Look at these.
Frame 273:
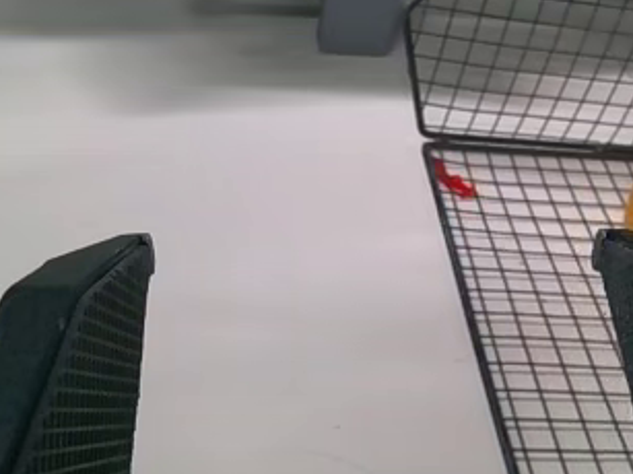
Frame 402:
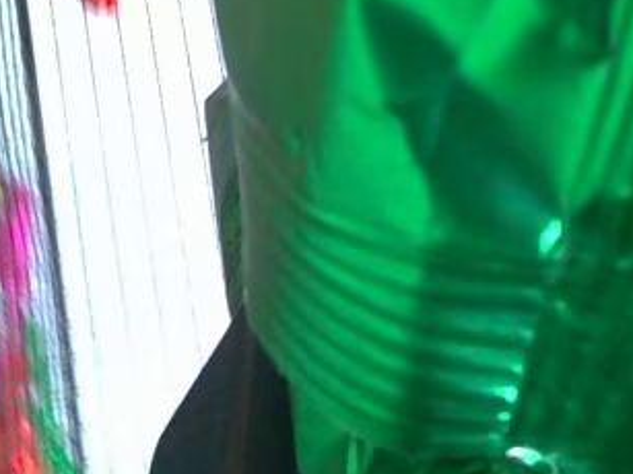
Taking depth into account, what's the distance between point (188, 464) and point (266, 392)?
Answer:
8 mm
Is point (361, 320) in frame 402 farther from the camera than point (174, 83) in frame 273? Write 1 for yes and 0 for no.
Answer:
0
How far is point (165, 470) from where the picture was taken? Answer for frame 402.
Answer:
65 mm
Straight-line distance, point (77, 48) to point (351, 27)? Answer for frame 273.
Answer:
152 mm
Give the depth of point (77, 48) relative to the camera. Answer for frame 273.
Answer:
440 mm
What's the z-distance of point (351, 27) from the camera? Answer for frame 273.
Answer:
455 mm
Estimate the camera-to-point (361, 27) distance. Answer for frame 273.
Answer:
456 mm
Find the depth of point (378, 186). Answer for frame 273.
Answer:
376 mm
